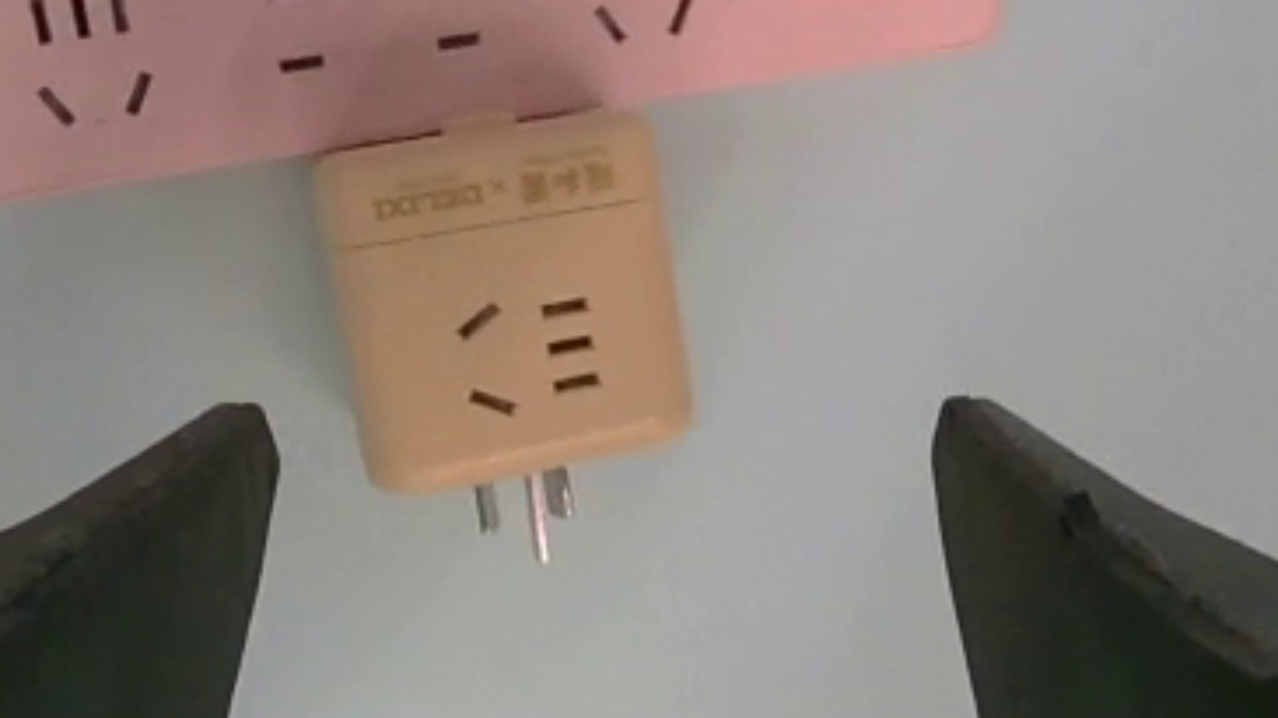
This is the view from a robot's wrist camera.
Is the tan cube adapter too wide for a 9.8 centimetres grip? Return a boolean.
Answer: false
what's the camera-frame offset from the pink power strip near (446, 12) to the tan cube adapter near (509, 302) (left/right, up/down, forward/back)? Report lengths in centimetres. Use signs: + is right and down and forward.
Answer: 1.3, 5.1, -2.5
